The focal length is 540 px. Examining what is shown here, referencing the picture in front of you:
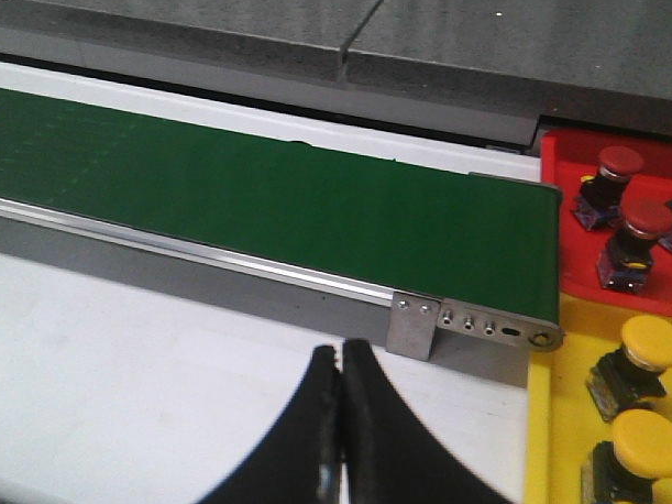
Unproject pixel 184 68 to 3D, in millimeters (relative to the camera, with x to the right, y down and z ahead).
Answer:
(-191, -230, 678)

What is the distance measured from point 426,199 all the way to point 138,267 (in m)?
0.258

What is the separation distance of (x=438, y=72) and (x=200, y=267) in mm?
319

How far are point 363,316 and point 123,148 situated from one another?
262 mm

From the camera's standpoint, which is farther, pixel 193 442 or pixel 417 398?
pixel 417 398

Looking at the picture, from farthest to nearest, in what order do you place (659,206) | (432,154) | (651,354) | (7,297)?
(432,154) → (7,297) → (659,206) → (651,354)

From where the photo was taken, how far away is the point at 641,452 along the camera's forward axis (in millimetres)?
285

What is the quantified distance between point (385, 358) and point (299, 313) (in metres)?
0.081

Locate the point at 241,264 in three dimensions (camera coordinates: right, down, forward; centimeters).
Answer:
(-7.0, 0.9, 40.1)

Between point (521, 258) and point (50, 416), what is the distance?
1.148ft

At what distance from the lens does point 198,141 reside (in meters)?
0.496

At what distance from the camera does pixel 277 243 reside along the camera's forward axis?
40.2 cm

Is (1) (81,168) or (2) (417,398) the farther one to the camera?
(1) (81,168)

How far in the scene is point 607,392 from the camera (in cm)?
37.3

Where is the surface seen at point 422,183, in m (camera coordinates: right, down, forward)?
(0.074, -0.058, 0.458)

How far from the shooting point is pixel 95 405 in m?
0.386

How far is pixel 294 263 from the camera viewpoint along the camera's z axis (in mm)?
389

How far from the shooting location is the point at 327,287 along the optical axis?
0.394m

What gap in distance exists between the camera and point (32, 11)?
67.8cm

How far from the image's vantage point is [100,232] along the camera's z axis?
42.3 cm

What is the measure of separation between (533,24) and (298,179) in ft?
1.271

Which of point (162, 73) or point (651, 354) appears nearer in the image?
point (651, 354)

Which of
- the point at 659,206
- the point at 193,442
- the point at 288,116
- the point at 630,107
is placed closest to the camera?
the point at 193,442
